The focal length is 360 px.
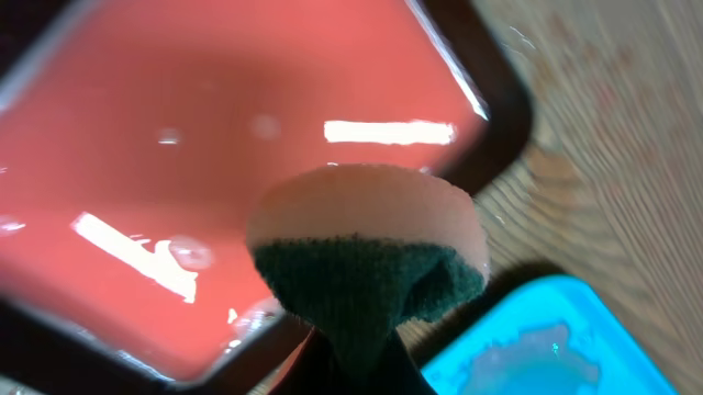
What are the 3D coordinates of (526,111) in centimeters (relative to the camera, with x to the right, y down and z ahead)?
(8.2, -4.1, 16.7)

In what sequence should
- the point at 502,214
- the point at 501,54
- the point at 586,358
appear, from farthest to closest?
the point at 586,358, the point at 502,214, the point at 501,54

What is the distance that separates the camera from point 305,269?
0.069 m

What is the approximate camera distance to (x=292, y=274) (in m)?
0.070

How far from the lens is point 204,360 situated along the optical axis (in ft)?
0.739

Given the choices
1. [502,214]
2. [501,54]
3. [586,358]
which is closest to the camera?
[501,54]

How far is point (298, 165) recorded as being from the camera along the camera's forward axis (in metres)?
0.190

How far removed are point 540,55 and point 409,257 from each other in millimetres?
188

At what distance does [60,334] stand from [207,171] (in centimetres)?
12.4

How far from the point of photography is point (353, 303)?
66mm

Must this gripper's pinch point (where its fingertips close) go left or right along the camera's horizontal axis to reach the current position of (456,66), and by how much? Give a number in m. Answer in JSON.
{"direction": "right", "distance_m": 0.055}

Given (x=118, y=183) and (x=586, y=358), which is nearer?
(x=118, y=183)

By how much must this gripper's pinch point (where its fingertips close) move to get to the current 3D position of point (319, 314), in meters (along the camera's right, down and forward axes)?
(-0.005, -0.012, -0.027)

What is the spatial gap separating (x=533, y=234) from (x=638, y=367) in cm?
18.6

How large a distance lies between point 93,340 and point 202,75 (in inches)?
6.50

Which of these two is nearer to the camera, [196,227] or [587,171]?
[196,227]

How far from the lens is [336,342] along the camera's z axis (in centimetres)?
6.6

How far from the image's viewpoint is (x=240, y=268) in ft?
0.677

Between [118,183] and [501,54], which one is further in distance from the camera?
[118,183]

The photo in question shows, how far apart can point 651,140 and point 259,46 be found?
256 millimetres

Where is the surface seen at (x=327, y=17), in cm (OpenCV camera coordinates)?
(-1.2, -8.6, 16.7)

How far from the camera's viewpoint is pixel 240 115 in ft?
0.579

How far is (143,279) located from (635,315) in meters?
0.372

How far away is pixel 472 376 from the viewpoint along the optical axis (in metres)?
0.282

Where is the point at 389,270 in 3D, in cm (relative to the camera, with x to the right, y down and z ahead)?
(0.7, 1.3, 6.7)

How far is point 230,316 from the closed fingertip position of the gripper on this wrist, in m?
0.147

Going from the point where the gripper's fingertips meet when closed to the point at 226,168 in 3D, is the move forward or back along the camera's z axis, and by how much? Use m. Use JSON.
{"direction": "forward", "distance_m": 0.090}
